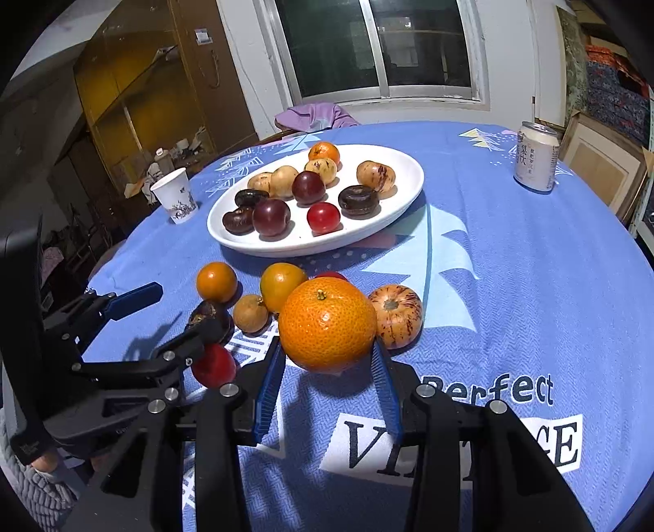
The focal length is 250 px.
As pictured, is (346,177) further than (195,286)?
Yes

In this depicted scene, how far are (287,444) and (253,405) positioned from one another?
7.1 cm

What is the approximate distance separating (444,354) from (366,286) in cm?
8.1

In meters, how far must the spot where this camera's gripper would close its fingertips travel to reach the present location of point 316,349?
0.030

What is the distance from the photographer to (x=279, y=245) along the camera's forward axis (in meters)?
0.190

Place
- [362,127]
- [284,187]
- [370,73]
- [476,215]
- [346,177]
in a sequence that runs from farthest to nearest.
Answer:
[370,73]
[362,127]
[346,177]
[284,187]
[476,215]

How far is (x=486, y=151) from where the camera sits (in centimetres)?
34.6

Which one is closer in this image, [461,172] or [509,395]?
[509,395]

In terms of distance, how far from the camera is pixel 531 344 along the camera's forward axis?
0.403 feet

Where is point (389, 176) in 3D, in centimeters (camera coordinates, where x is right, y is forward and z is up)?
(6.6, 24.7, 11.0)

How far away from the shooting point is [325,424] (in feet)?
0.414

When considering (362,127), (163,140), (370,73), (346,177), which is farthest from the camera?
(163,140)

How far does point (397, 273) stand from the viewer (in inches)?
7.72

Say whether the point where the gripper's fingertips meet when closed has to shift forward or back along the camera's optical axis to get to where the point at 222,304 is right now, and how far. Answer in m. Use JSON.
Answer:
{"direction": "forward", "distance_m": 0.062}

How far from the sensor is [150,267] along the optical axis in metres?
0.298

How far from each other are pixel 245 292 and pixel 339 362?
0.464 feet

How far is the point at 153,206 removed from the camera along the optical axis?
1224 millimetres

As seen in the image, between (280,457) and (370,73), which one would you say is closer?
(280,457)

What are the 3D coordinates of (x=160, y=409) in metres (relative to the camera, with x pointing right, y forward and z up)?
(-0.056, 0.062, -0.043)

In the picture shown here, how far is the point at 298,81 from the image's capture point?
1205mm

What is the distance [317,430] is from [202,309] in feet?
0.419

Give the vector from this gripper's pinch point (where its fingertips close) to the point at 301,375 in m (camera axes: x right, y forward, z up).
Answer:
(-0.018, 0.023, -0.025)

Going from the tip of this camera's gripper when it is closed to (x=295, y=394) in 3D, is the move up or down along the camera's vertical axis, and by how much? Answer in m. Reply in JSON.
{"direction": "down", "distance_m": 0.034}

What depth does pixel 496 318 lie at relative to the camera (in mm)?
144

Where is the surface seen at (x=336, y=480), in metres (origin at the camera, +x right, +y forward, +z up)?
(0.004, 0.099, -0.103)

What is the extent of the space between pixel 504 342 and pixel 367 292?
108 mm

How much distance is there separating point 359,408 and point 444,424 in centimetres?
7.6
